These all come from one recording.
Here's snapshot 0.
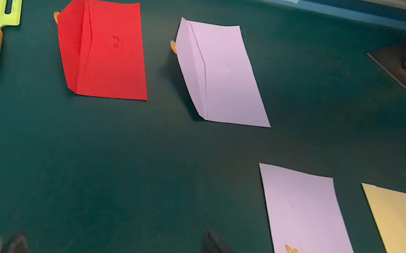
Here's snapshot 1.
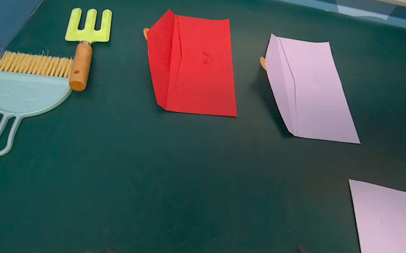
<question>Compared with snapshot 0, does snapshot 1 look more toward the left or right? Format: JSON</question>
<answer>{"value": "left"}</answer>
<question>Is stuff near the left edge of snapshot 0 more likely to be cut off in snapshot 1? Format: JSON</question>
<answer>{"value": "no"}</answer>
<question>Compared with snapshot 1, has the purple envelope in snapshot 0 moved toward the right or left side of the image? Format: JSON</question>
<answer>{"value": "left"}</answer>
